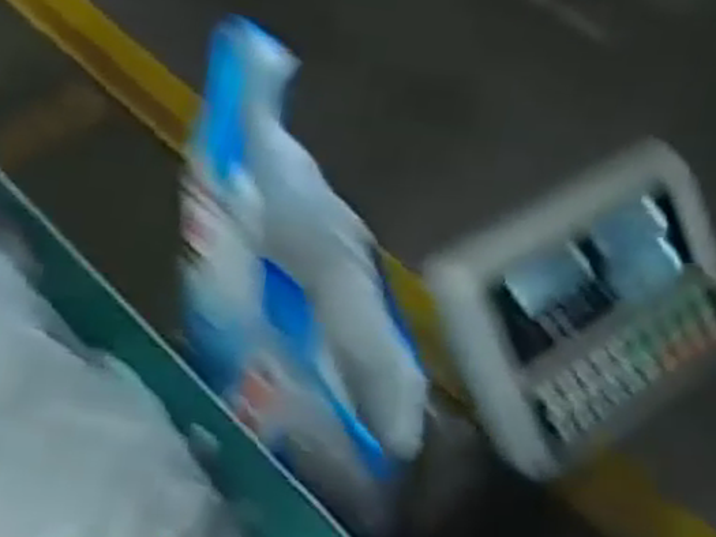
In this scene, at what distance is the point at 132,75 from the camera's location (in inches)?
74.53

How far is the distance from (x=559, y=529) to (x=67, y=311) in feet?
2.587

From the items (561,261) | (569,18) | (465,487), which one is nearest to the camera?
(561,261)

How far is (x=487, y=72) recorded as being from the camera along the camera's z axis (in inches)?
96.32

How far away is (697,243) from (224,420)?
425mm

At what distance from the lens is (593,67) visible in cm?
228.7

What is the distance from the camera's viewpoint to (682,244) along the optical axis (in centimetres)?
81.9

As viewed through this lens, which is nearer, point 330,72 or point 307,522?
point 307,522

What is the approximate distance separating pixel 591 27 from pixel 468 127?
1.235 feet

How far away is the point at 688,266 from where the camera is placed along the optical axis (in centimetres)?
82.1

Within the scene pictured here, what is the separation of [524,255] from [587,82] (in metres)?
1.649

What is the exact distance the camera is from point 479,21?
245.2cm

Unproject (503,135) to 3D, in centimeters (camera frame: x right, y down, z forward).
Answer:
(35.1, -32.0, 243.6)

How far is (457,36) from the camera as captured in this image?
247.0 cm

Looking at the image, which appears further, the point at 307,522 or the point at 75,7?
the point at 75,7

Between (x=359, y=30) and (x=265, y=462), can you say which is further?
(x=359, y=30)

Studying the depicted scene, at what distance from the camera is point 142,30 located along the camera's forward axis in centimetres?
260.7

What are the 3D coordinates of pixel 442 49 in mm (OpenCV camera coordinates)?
(208, -537, 2491)

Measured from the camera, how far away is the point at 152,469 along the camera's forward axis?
0.493m

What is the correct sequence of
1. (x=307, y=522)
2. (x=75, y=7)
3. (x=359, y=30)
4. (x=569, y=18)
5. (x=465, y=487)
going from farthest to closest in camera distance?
1. (x=359, y=30)
2. (x=569, y=18)
3. (x=75, y=7)
4. (x=465, y=487)
5. (x=307, y=522)

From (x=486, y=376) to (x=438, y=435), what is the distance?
623mm

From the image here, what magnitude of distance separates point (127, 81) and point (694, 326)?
133.7cm

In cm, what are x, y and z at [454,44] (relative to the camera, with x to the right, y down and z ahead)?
(23.6, -54.7, 247.3)
